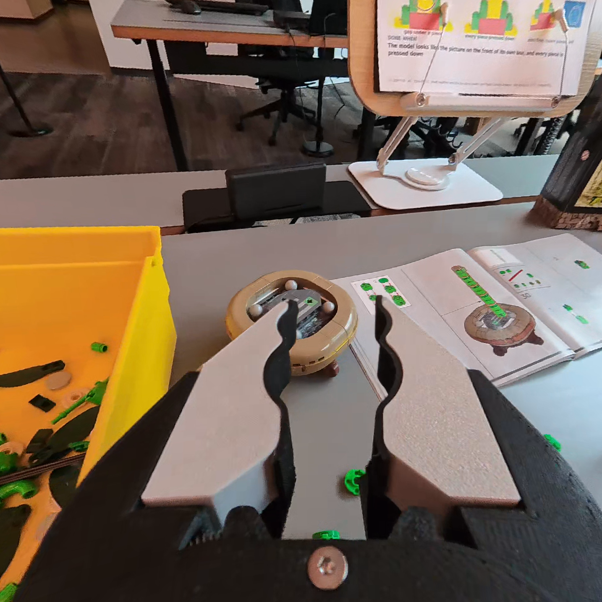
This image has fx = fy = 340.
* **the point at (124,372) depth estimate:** 166 mm
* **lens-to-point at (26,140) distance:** 2555 mm
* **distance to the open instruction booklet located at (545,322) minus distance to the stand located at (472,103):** -77 mm
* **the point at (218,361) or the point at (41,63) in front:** The point at (218,361)
